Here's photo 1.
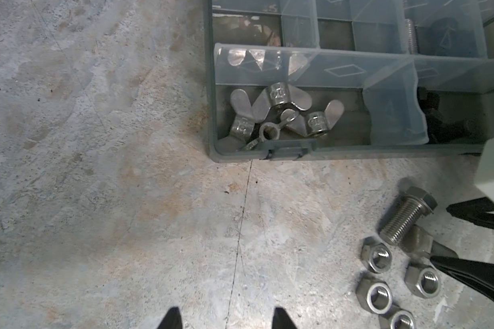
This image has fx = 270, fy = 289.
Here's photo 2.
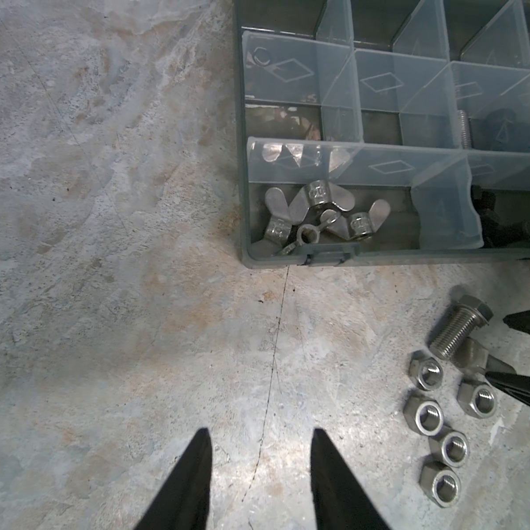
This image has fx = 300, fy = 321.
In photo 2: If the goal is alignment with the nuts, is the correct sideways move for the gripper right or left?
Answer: right
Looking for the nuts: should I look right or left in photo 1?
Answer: right
